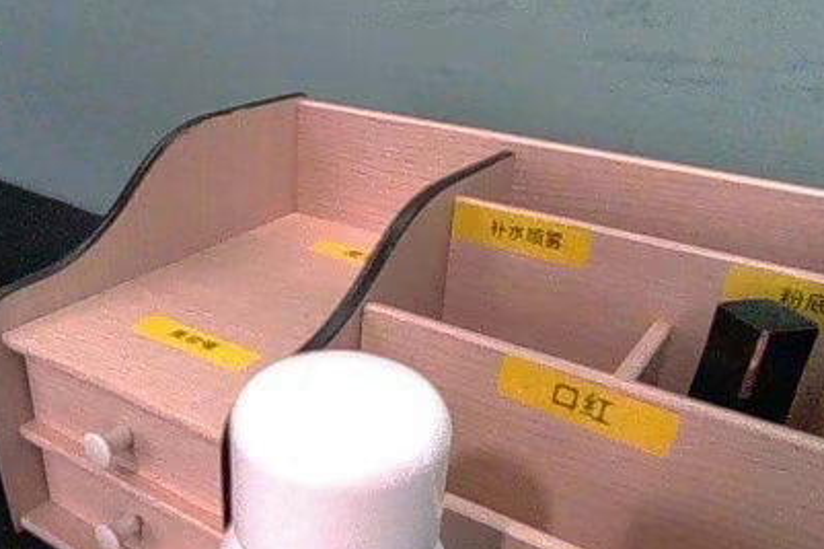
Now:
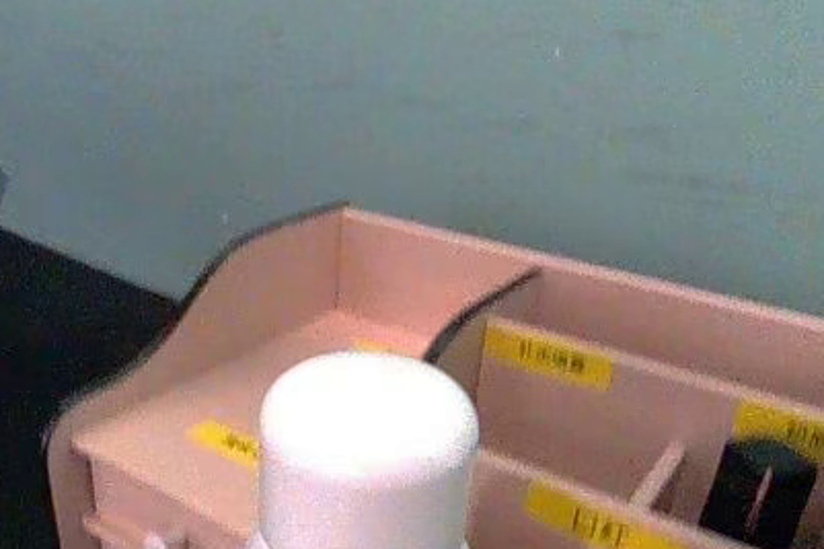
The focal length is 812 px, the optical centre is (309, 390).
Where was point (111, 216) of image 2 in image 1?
[59, 139]
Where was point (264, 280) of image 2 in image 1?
[214, 171]
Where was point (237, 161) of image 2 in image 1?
[189, 68]
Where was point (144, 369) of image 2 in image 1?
[83, 261]
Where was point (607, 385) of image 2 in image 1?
[586, 259]
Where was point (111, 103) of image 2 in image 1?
[54, 13]
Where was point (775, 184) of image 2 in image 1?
[761, 55]
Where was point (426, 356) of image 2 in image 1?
[389, 232]
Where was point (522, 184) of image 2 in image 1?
[492, 73]
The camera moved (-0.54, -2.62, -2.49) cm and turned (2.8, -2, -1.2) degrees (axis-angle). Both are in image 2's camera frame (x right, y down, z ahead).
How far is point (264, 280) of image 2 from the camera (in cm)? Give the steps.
Same point in image 1: (214, 171)
Lens distortion: small
Without the rotation = (214, 171) rotated by (-2.8, 2, 1.2) degrees = (248, 212)
Shift in y = 212 - 280 = -68 px
Pixels from centre = 212 - 390 = -178 px
Depth = (focal length * move down - pixels from centre * move ahead) / shift = (812 * (-2.62) - (-178) * (-2.49)) / (-68) = (-2127.44 - 443.22) / (-68) = -2570.66 / (-68) = 37.8 cm
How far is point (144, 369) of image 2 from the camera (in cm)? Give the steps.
Same point in image 1: (83, 261)
Lens distortion: small
Without the rotation = (83, 261) rotated by (-2.8, 2, 1.2) degrees = (117, 298)
Shift in y = 298 - 369 = -71 px
Pixels from centre = 298 - 390 = -92 px
Depth = (focal length * move down - pixels from centre * move ahead) / shift = (812 * (-2.62) - (-92) * (-2.49)) / (-71) = (-2127.44 - 229.08) / (-71) = -2356.52 / (-71) = 33.2 cm
